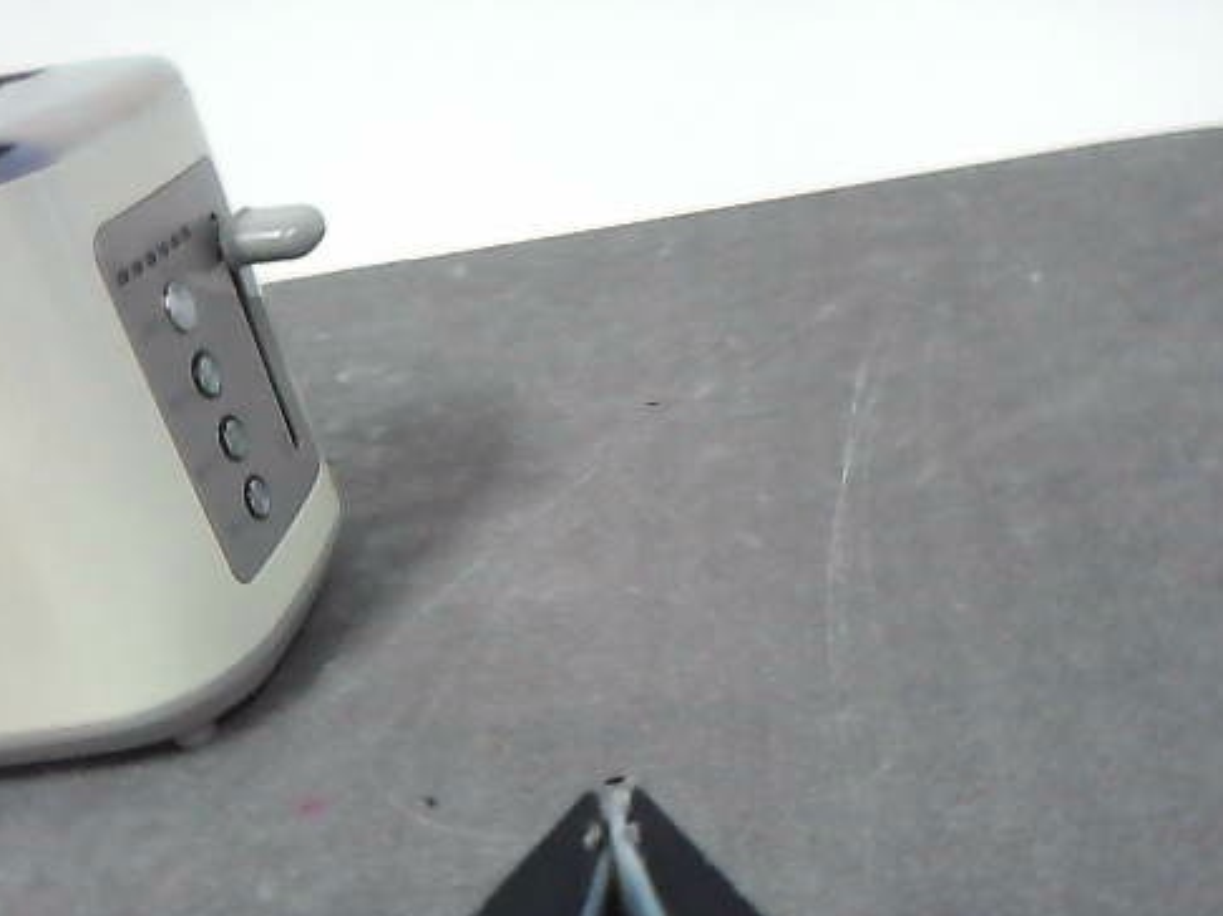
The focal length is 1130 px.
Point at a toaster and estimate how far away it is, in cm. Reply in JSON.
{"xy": [26, 431], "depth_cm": 28.9}
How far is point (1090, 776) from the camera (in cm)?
28.3
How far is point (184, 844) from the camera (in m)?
0.323
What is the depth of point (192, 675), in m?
0.338
